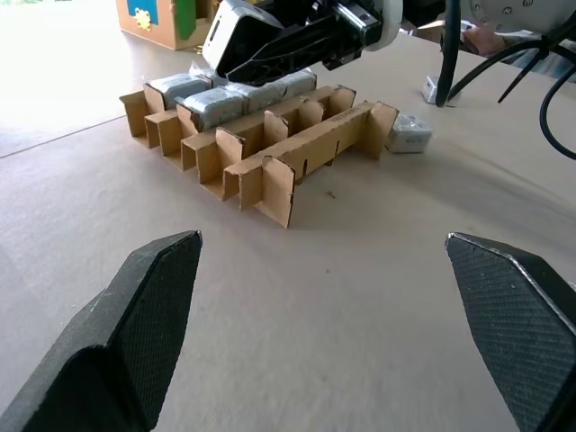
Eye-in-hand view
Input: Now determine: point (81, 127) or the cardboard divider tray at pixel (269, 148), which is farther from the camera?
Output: Point (81, 127).
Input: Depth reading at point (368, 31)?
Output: 8.9 in.
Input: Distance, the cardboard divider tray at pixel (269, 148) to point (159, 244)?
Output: 6.8 in.
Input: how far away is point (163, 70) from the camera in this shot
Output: 16.8 in.
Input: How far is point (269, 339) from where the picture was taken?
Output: 7.0 in.
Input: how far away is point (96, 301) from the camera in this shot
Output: 2.6 in.
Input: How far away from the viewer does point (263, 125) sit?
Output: 11.1 in.
